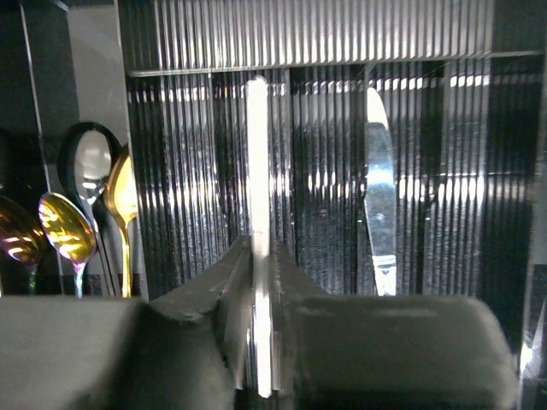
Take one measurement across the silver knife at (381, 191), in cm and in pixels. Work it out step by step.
Actual span ≈ 1.9 cm
Opposite edges: (366, 191), (395, 191)
Span in pixels = 395 − 366 = 29 px
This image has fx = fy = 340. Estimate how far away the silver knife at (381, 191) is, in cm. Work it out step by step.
Distance from the camera = focal length × actual span ÷ span in pixels = 340 × 1.9 ÷ 29 = 22.3 cm
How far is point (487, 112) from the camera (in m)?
0.206
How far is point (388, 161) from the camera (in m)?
0.214
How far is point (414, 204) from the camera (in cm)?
21.9
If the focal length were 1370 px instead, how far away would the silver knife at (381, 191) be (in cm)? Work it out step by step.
Distance from the camera = focal length × actual span ÷ span in pixels = 1370 × 1.9 ÷ 29 = 89.8 cm
